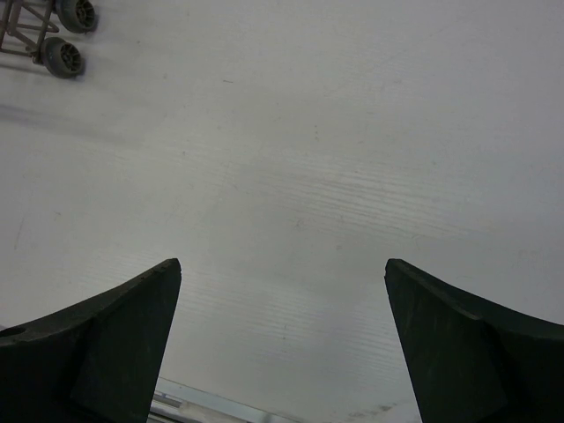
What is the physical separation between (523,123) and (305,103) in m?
0.177

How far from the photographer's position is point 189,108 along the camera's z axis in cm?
31.7

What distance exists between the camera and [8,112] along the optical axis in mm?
346

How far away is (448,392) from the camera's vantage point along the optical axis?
0.306 ft

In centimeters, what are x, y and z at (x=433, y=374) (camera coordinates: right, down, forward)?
(4.4, 4.8, 10.3)

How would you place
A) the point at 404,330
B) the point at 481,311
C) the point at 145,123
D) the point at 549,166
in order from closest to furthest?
the point at 481,311 < the point at 404,330 < the point at 549,166 < the point at 145,123

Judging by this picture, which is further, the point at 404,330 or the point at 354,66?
the point at 354,66

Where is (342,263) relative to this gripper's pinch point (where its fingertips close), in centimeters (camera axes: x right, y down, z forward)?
(4.8, 1.8, 13.6)

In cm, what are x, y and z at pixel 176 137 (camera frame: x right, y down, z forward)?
(-10.0, -7.0, 31.7)

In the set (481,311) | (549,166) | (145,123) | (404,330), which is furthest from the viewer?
(145,123)

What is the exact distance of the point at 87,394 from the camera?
80 millimetres

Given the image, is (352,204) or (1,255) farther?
(1,255)

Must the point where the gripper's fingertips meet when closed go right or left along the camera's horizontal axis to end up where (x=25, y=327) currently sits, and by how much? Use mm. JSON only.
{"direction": "left", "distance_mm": 59}

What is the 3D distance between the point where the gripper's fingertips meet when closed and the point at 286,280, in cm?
14.5

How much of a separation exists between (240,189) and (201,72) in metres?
0.116

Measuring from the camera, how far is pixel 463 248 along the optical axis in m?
0.272

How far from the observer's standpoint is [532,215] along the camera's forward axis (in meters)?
0.267

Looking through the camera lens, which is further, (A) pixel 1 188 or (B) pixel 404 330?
(A) pixel 1 188

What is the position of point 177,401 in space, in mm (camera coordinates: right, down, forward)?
(-92, 159, 291)

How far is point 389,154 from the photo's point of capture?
0.944 feet

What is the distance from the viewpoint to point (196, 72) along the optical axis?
0.320m

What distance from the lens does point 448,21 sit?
0.953 ft

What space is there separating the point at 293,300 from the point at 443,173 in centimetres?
16.1

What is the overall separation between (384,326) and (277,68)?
0.239 m

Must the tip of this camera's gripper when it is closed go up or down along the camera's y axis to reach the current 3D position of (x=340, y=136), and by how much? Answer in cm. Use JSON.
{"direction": "up", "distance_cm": 8.9}

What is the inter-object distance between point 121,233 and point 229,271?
0.109 meters

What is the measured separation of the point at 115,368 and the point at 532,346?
9.7 cm
